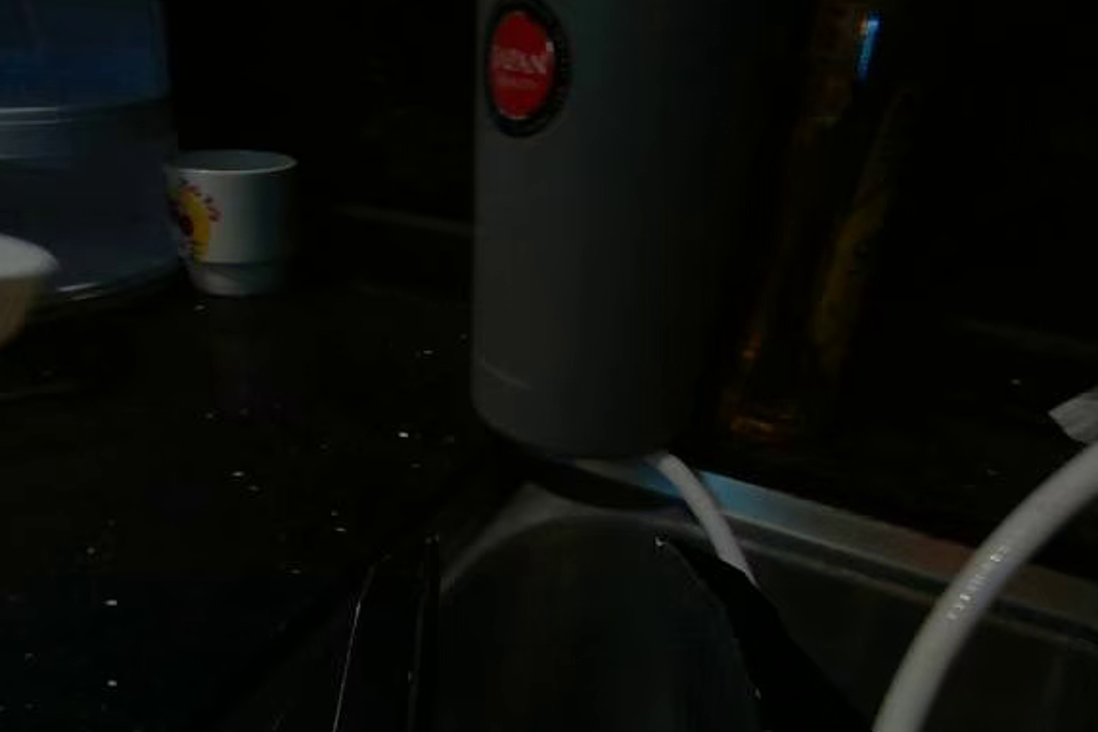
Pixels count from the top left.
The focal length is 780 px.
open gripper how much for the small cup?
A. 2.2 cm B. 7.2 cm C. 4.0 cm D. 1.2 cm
B
